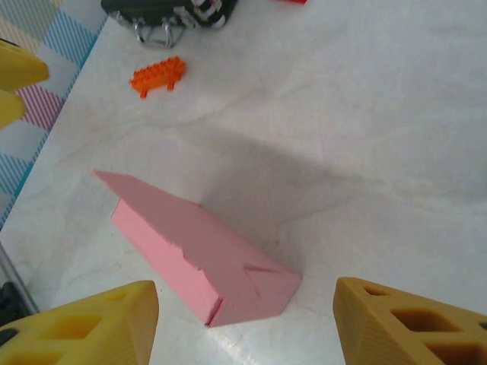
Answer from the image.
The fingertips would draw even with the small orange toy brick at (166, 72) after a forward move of 0.412 meters.
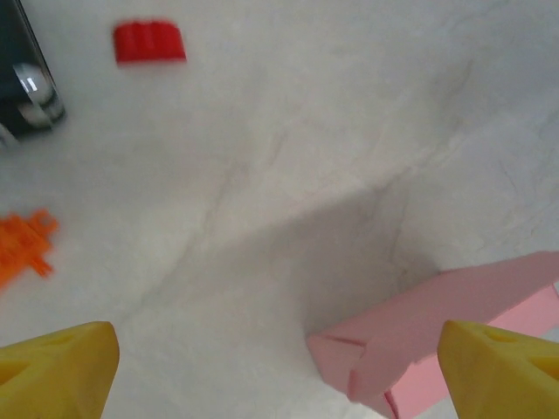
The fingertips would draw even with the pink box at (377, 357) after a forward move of 0.061 meters.
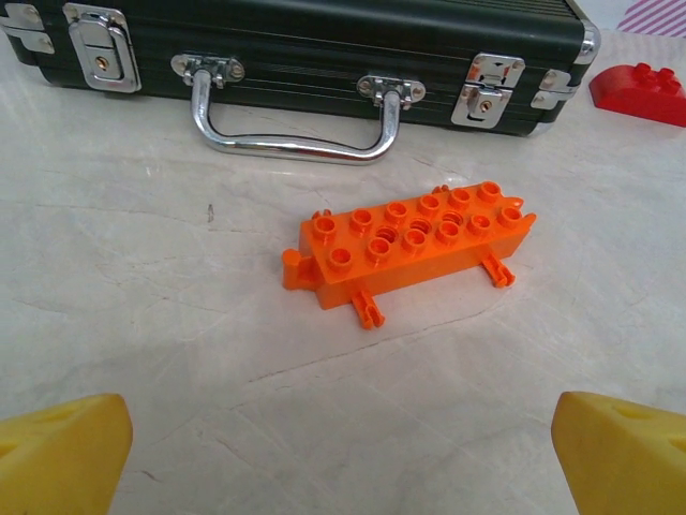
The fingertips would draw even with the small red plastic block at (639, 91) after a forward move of 0.232 meters.
